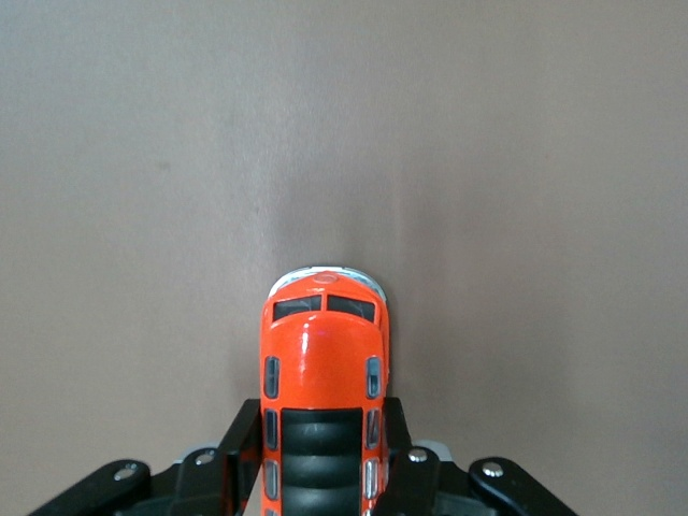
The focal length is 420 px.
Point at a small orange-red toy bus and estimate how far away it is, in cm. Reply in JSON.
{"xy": [326, 317], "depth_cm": 14.0}
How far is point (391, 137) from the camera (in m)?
0.171
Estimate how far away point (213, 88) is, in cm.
16.9
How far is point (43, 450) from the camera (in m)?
0.186
